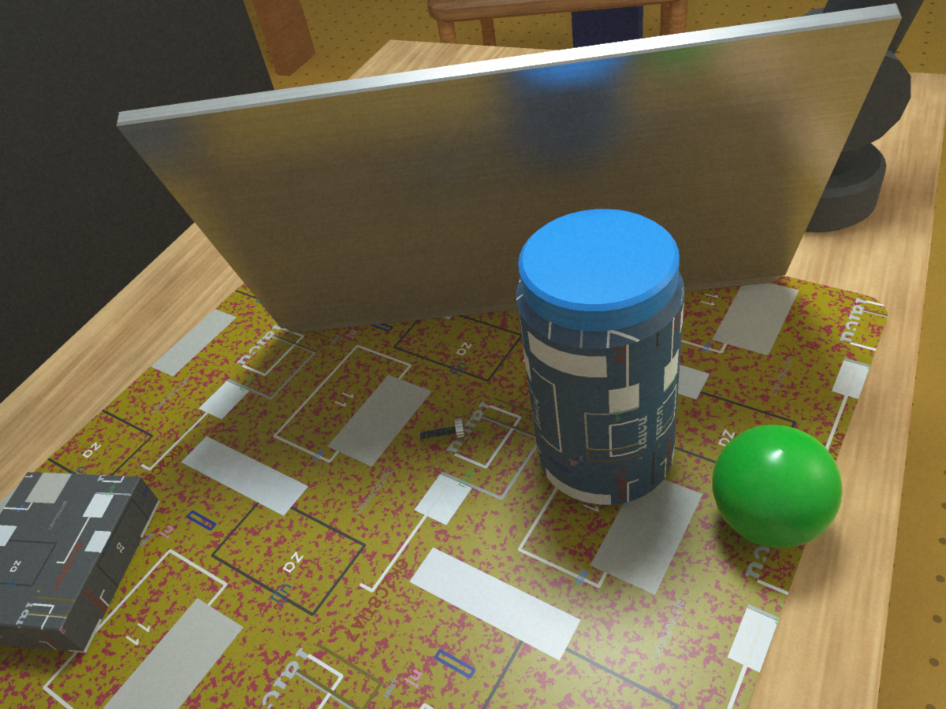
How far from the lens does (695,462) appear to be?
41.1cm

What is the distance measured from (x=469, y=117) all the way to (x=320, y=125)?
67mm

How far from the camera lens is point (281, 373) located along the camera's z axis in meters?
0.51

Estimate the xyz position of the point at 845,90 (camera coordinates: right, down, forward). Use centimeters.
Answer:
(16.4, -11.7, 34.2)

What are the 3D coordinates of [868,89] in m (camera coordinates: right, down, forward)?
(0.175, -0.117, 0.342)

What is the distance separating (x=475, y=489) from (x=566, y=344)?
133 millimetres

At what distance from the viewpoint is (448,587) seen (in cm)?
38.2

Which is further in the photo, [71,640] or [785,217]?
[785,217]

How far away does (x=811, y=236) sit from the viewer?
0.53 m

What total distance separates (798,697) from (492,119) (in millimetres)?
282

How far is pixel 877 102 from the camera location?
46.4cm

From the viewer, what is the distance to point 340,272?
0.46 m

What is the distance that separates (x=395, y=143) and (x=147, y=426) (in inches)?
10.08

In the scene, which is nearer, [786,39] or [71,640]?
[786,39]

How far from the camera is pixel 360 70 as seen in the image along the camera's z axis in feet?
2.65

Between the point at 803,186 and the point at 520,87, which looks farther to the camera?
the point at 803,186

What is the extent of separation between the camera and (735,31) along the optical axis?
31.4 cm
